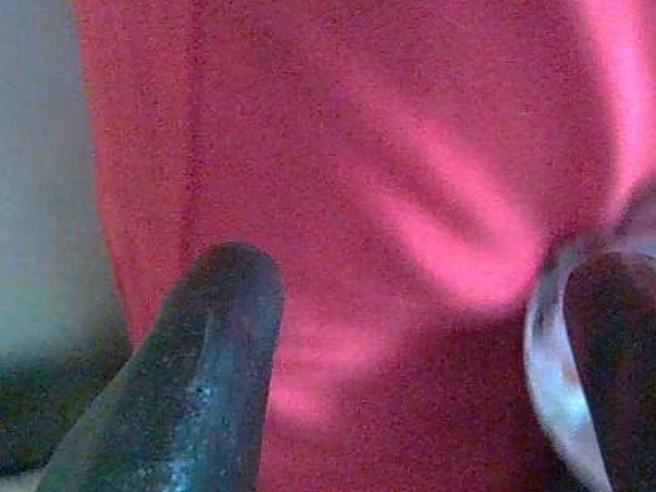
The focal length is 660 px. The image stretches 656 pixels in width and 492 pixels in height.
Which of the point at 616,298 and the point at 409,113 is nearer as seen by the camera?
the point at 616,298

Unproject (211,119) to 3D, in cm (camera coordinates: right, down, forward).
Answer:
(-3.3, -3.6, 18.6)

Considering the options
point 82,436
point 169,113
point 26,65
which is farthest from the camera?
point 26,65

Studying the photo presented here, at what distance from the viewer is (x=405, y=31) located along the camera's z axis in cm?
15.0

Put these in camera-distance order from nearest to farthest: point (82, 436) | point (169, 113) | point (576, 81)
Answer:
point (82, 436)
point (576, 81)
point (169, 113)

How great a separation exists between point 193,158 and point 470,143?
0.085 metres

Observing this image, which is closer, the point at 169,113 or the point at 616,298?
the point at 616,298

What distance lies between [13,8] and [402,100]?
213 millimetres

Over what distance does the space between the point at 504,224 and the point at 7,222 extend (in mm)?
288

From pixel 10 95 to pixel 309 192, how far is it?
19.9 centimetres

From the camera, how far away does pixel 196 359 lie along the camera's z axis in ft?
0.227

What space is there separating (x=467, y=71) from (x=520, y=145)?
1.80 inches

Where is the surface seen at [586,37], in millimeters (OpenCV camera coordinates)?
(63, -51, 153)

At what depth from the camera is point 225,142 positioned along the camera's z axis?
0.193m

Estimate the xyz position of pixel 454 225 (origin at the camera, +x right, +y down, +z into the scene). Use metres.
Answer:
(0.048, -0.008, 0.244)

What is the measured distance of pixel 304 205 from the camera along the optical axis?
8.60 inches

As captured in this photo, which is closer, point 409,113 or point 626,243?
point 409,113

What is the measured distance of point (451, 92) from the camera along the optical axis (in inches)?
6.64

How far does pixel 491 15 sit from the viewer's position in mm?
146

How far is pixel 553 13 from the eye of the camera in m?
0.145

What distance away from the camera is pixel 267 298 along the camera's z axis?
0.304 feet

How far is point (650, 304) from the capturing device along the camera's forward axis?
0.078 meters

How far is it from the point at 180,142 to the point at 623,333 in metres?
0.152
